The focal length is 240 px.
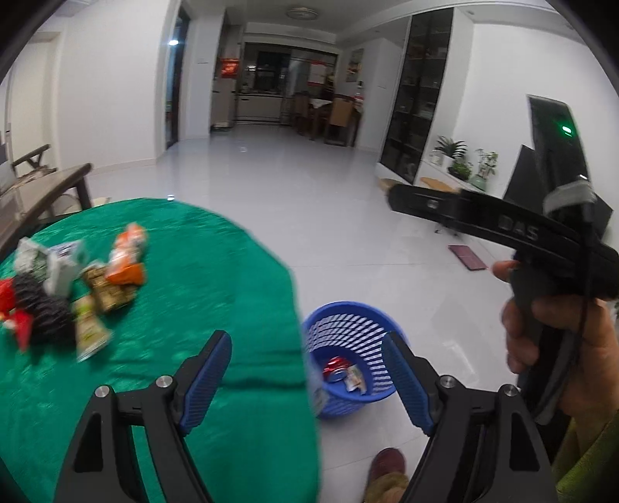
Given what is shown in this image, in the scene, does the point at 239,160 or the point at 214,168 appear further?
the point at 239,160

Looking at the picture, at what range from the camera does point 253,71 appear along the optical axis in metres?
3.723

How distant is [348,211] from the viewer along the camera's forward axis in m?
1.564

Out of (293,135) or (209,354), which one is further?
(293,135)

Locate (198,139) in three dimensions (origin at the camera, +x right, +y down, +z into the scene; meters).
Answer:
(-1.581, -1.896, 2.890)

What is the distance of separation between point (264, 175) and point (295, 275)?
4.126 ft

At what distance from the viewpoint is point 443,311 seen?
95.7 centimetres

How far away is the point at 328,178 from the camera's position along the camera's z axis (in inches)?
81.04

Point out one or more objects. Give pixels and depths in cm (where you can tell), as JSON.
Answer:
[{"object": "blue mesh basket", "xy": [348, 329]}, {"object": "orange packet", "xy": [128, 255], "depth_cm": 22.8}, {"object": "green table cloth", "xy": [201, 271], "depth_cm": 26.9}, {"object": "crumpled white carton", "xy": [58, 267]}]

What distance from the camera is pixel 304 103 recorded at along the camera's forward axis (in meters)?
3.523

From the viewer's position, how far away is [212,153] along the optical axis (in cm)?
230.1

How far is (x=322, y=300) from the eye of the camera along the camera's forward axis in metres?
0.906

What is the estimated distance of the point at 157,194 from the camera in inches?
54.60

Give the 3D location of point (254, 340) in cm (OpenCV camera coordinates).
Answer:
(-4.5, 6.4, 20.1)

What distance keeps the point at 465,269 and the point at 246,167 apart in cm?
195.8

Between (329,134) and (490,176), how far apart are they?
285.8 centimetres

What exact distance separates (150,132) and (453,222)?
264.4 centimetres

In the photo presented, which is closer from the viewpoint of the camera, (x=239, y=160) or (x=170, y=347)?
(x=170, y=347)
